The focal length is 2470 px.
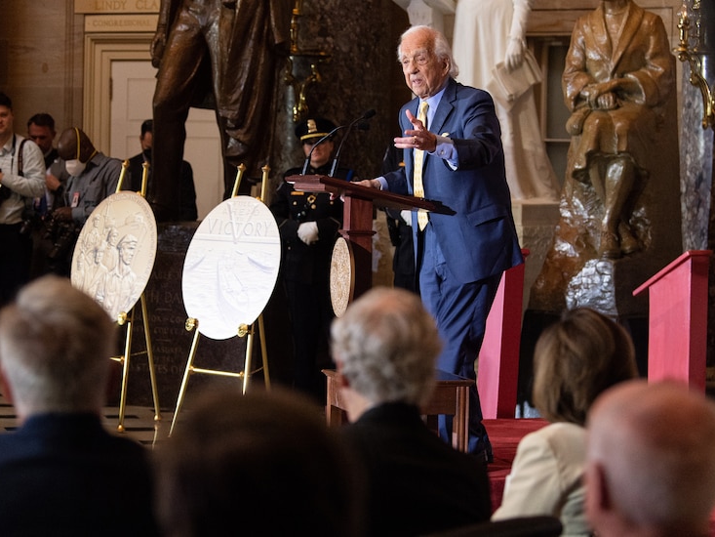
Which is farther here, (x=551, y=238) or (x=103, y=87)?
(x=103, y=87)

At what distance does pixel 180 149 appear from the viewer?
1369 centimetres

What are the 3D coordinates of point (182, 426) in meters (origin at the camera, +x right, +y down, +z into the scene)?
(-0.16, 0.15, 2.31)

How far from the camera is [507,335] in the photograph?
37.2 ft

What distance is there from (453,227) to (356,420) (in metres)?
4.14

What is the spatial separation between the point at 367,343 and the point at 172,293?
9.39 m

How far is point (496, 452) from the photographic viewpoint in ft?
28.9

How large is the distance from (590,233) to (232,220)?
13.4ft

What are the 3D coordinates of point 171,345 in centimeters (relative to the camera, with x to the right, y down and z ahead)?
(-99, 41, 1311)

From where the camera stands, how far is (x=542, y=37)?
1892cm

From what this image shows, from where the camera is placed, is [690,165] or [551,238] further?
[551,238]

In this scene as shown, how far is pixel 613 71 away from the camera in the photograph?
1412 cm

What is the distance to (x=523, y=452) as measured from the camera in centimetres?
407

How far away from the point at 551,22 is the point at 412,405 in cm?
1507

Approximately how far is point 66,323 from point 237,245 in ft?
24.2

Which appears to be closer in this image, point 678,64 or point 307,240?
point 307,240

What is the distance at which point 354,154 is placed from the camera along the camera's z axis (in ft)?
48.0

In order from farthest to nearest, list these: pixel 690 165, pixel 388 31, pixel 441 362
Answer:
pixel 388 31 → pixel 690 165 → pixel 441 362

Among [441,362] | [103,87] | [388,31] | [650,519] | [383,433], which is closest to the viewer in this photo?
[650,519]

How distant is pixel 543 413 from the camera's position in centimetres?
423

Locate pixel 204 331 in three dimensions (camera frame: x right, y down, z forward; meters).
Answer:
(-0.67, 0.27, 10.76)

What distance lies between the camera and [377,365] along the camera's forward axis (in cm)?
379

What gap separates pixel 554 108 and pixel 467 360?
11429 mm
